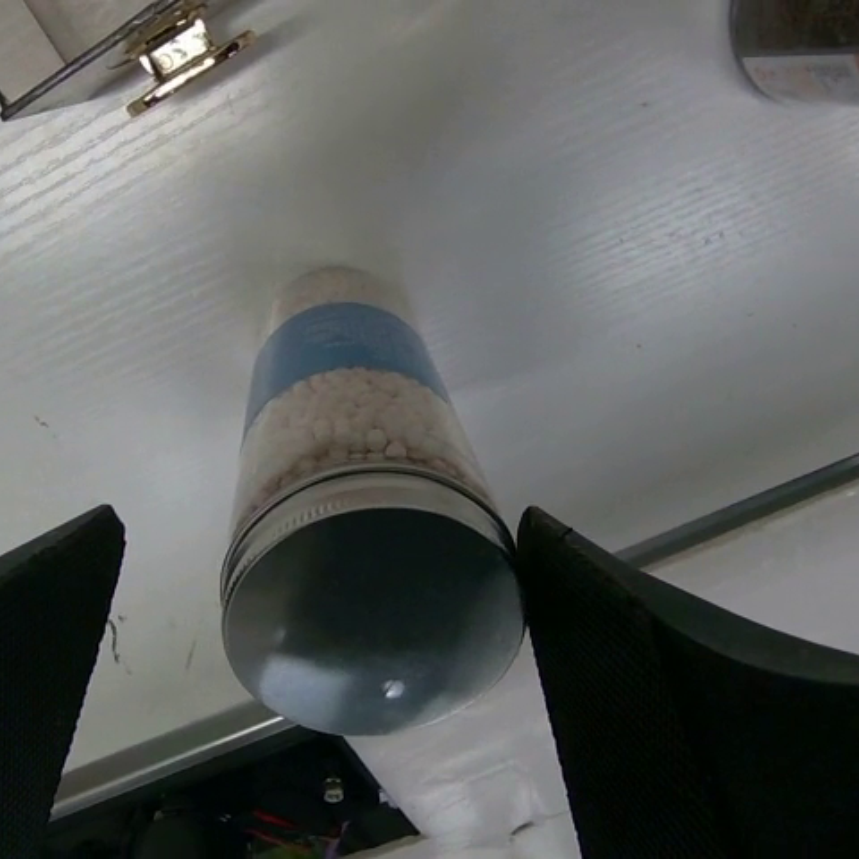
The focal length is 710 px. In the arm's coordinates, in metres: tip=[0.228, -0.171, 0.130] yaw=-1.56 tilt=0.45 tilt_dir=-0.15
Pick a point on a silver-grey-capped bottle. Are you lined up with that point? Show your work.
Silver-grey-capped bottle: pixel (371, 620)
Going straight down, the gripper lands at: (315, 514)
Error right in the picture: about 0.009 m
Error up in the picture: about -0.004 m
Picture right, in the arm's axes = (cos(yaw), sin(yaw)) = (cos(-1.56), sin(-1.56)) = (0.011, -1.000)
Picture up, in the arm's axes = (-sin(yaw), cos(yaw)) = (1.000, 0.011)
Move = error right * picture right + error up * picture up = 0.009 * (0.011, -1.000) + (-0.004) * (1.000, 0.011) = (-0.004, -0.009) m
New position = tip + move = (0.228, -0.171) + (-0.004, -0.009) = (0.224, -0.180) m
Length of the move = sqrt((-0.004)^2 + (-0.009)^2) = 0.010 m
Lined up (within 0.02 m)? 0.010 < 0.02, so yes
